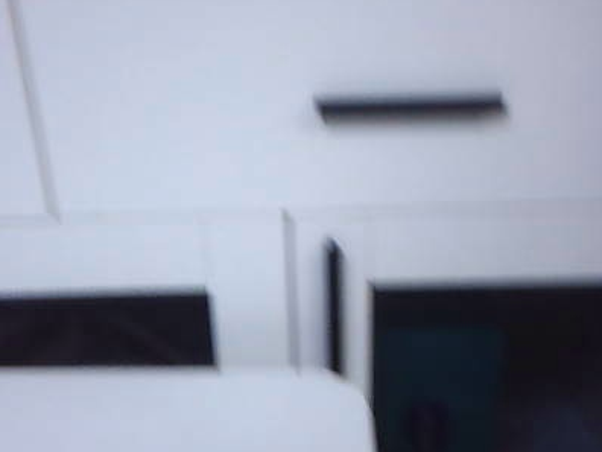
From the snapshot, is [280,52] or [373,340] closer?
[280,52]

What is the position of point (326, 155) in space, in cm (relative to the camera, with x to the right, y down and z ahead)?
(2.1, -5.8, 56.8)

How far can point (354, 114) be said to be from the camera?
54.7 cm

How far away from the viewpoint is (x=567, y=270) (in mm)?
610

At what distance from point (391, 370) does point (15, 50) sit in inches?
17.13

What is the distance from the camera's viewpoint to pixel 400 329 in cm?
64.5

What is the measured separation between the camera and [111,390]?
56.4 cm

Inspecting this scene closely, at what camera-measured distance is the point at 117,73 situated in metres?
0.540

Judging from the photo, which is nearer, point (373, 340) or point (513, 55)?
point (513, 55)

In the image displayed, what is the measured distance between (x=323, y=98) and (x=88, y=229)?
231 millimetres

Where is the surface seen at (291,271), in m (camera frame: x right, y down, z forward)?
(-0.009, 0.040, 0.610)

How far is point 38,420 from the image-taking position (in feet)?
1.742

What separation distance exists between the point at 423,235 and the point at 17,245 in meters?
0.352

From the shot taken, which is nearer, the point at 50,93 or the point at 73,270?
the point at 50,93

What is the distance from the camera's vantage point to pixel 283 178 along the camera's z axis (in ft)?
1.889

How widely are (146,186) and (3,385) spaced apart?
0.200m

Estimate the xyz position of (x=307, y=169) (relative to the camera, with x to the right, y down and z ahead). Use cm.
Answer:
(0.6, -4.7, 57.3)

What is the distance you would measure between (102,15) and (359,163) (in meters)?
0.231

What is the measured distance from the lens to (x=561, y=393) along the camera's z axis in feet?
2.209

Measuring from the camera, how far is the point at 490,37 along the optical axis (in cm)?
53.2

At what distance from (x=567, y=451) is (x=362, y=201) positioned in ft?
1.144
